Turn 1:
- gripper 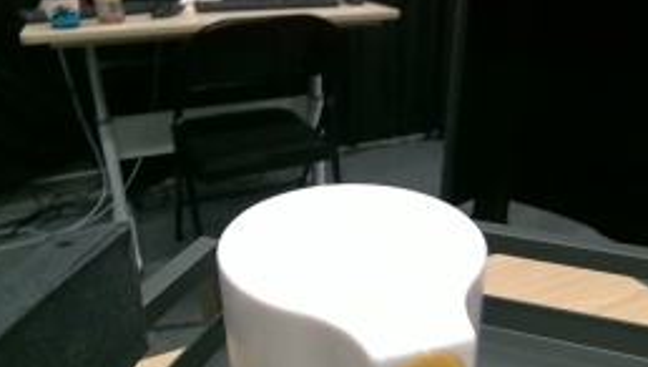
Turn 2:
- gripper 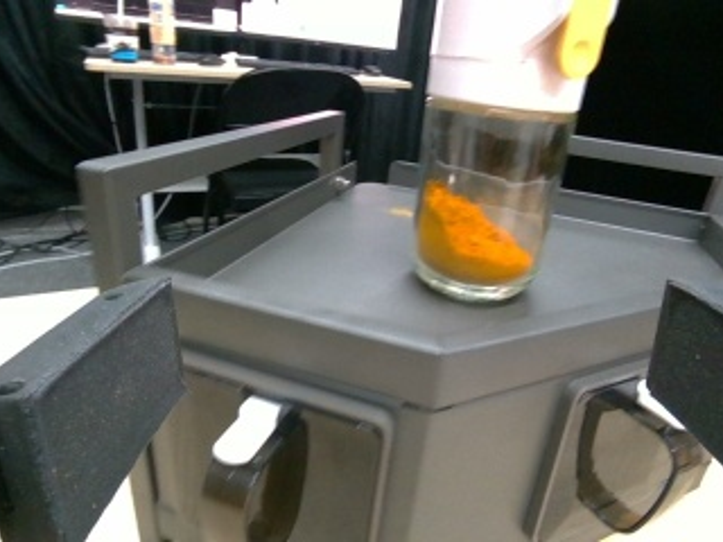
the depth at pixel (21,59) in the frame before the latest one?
1.94 m
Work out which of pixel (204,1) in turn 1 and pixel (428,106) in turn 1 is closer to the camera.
Pixel (204,1) in turn 1
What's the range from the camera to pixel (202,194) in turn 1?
2.19 m
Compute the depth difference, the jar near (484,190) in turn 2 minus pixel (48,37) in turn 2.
-1.57 m
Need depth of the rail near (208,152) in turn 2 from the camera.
0.20 m
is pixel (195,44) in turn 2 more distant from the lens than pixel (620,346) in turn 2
Yes
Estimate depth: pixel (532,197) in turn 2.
0.19 m
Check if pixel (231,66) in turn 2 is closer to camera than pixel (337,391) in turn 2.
No
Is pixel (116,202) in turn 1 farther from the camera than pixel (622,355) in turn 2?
Yes
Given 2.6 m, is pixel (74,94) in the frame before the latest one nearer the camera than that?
Yes
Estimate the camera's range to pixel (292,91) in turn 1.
2.25 m
